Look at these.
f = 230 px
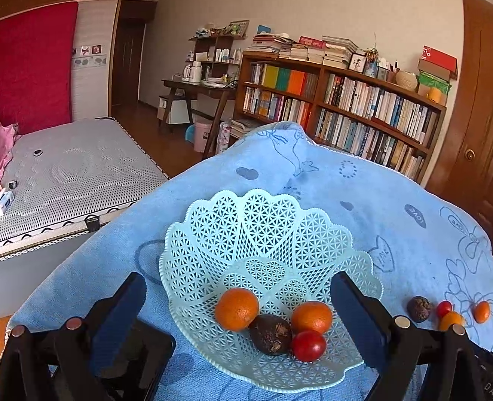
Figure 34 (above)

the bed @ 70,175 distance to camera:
94.0 cm
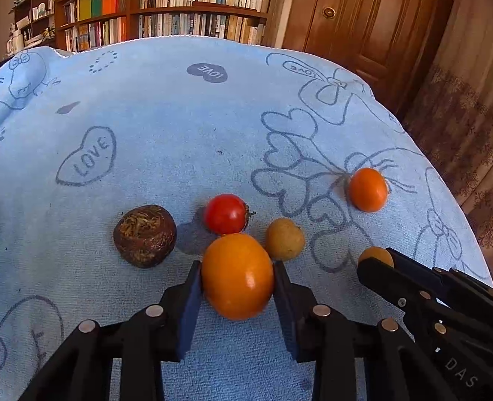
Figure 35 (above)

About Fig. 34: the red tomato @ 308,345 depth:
15.0 cm
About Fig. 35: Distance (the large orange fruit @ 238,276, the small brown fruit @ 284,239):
4.7 cm
